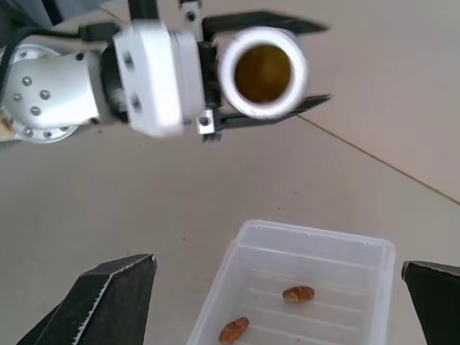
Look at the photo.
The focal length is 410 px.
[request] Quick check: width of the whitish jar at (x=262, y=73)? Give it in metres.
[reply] ~0.046 m
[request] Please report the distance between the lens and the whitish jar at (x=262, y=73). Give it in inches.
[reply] ~8.4 in
